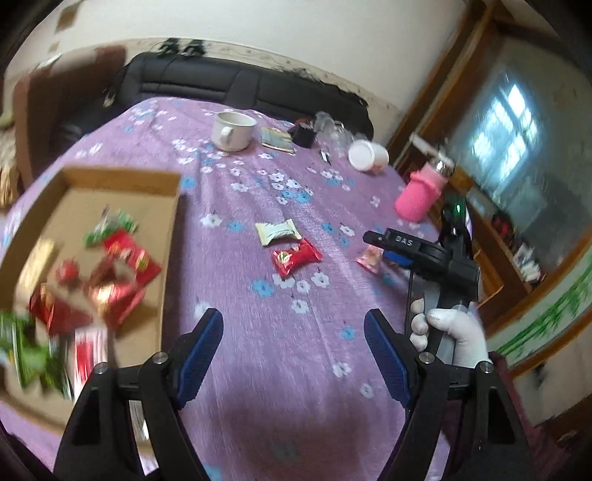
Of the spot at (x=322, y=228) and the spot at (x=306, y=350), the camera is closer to the spot at (x=306, y=350).
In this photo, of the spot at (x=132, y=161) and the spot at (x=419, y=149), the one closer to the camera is the spot at (x=132, y=161).
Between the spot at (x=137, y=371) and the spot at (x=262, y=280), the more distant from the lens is the spot at (x=262, y=280).
